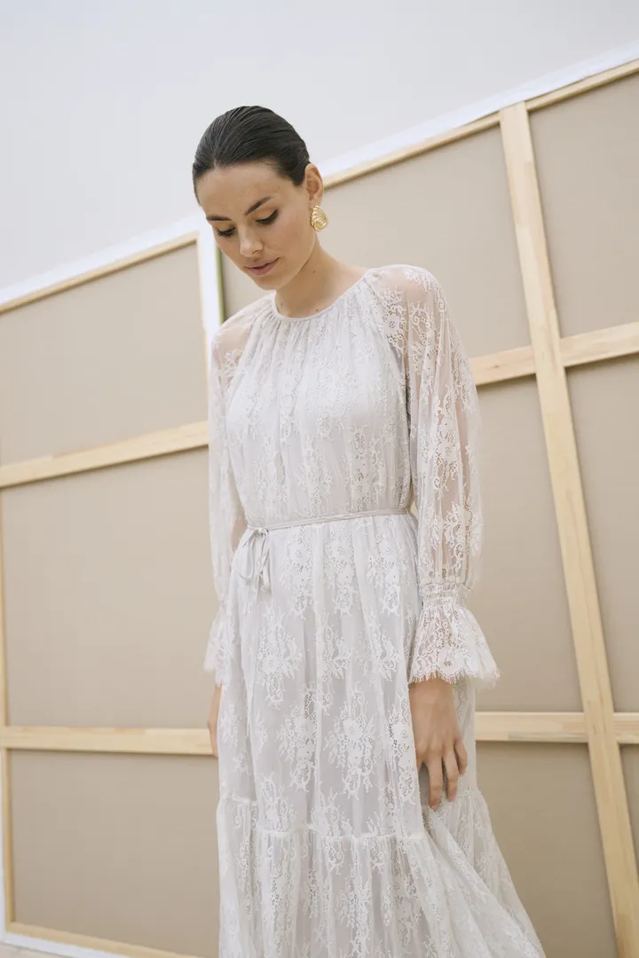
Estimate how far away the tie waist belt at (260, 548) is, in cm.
130.0
